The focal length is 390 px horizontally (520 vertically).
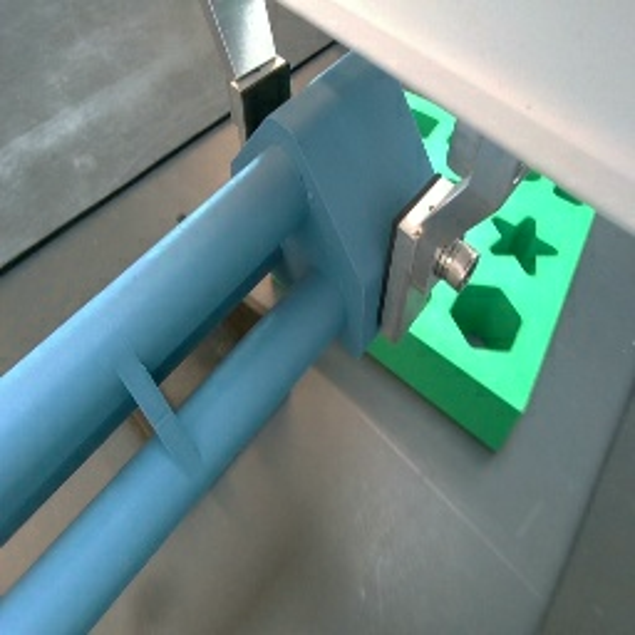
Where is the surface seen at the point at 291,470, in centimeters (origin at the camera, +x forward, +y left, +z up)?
(29.1, 1.4, -8.6)

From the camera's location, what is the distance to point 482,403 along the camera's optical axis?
273 mm

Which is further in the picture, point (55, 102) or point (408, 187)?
point (55, 102)

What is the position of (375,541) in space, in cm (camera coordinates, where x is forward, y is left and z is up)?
(26.5, -4.5, -11.6)

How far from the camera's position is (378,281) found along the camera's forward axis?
0.129m

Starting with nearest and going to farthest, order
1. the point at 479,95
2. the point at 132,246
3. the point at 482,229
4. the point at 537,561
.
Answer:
the point at 479,95 → the point at 537,561 → the point at 482,229 → the point at 132,246

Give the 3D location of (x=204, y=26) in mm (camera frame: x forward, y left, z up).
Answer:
(507, 139, 289)

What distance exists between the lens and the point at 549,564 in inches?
10.05

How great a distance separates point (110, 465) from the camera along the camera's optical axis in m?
0.297

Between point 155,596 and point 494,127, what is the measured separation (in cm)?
28.2

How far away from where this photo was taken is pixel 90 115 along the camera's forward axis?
1.432ft

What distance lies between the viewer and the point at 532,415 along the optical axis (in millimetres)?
306

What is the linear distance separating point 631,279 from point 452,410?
0.742 feet

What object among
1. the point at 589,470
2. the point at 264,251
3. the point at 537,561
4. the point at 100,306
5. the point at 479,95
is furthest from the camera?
the point at 589,470

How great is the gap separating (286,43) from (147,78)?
209mm

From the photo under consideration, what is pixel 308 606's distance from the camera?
24.8 cm

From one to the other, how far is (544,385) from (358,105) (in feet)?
0.914

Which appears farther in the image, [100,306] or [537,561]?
[537,561]

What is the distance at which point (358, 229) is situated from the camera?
12.3 centimetres

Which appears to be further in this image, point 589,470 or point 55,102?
point 55,102

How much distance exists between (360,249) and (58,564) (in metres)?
0.106

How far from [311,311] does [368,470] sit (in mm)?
185

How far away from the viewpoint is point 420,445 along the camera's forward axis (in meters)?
0.297
